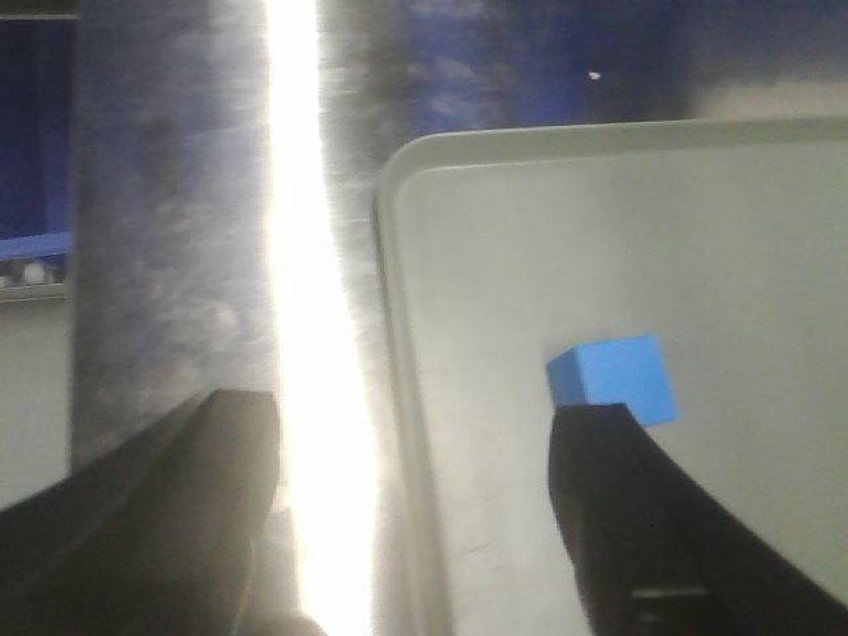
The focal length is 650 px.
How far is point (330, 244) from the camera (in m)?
0.296
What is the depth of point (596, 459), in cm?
9.8
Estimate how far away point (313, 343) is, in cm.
28.0
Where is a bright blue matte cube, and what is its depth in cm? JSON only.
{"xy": [611, 371], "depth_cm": 25.5}
